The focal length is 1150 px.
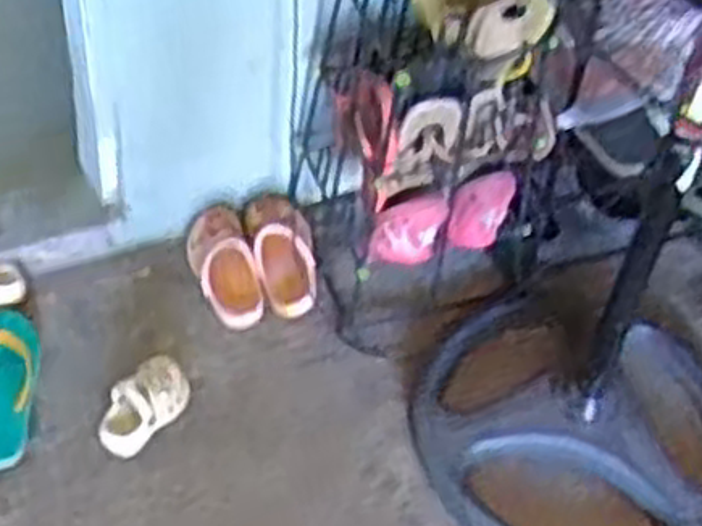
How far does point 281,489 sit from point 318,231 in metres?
0.444

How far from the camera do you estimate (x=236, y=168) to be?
1937mm

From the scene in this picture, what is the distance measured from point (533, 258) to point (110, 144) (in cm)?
72.6

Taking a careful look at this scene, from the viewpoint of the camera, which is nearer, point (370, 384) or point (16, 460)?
point (16, 460)

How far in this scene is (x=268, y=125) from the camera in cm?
188.6

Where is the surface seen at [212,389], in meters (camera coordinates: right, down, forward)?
(-0.222, 0.202, 1.843)

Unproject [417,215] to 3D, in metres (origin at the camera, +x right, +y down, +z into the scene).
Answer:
(0.099, -0.072, 1.751)

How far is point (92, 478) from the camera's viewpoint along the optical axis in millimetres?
1679

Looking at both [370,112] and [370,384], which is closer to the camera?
[370,112]

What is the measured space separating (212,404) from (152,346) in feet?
0.449

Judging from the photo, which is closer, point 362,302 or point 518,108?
point 518,108

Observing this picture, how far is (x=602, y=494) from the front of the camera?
168.0 centimetres

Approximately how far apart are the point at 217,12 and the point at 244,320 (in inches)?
19.81

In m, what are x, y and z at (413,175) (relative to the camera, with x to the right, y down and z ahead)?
(0.091, -0.128, 1.677)

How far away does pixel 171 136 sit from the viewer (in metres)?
1.854

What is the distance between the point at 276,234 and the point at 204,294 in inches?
6.16

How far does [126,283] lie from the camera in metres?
1.894

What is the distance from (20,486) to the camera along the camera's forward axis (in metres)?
1.647

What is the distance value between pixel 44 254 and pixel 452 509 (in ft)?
2.516

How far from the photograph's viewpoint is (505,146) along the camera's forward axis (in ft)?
5.736

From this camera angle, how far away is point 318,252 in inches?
76.99
